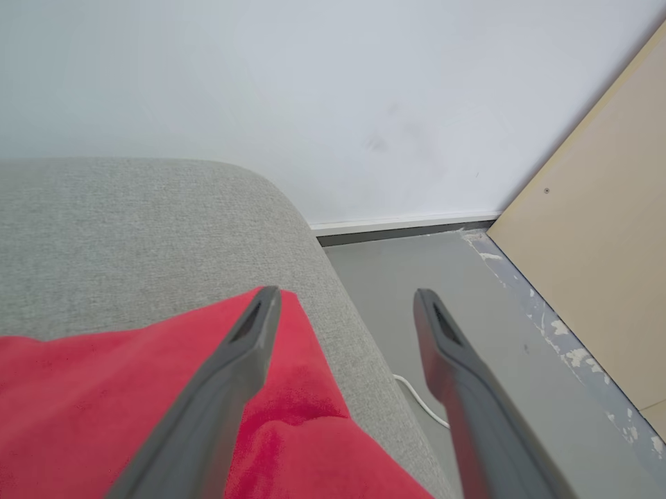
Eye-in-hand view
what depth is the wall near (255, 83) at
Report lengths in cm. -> Its depth is about 44.3 cm.
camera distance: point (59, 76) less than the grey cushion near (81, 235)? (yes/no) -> No.
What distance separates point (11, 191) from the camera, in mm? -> It's 255 mm away.
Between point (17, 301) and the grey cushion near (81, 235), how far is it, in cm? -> Straight line: 6.1 cm.
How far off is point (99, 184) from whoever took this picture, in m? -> 0.288 m or so.
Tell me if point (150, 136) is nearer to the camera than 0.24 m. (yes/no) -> No.
